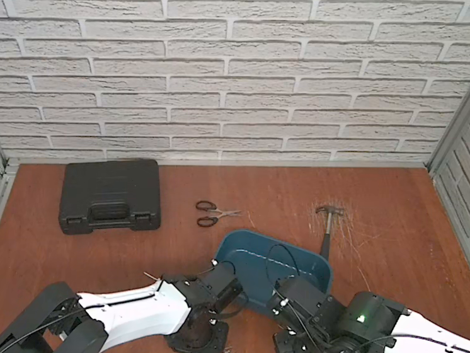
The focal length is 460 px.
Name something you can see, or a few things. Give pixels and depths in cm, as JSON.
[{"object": "black handled scissors", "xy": [205, 220], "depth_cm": 111.1}, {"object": "teal plastic storage box", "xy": [259, 263], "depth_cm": 104.1}, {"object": "hammer with black handle", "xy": [331, 212], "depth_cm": 112.2}, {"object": "black plastic tool case", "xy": [97, 194], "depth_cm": 110.5}]
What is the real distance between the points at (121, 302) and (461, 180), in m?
0.99
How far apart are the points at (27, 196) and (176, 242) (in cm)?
40.4
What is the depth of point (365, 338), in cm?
52.3
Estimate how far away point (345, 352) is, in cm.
53.8
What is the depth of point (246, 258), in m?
1.03
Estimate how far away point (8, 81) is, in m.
1.08
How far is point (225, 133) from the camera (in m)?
1.20
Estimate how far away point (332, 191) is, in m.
1.18
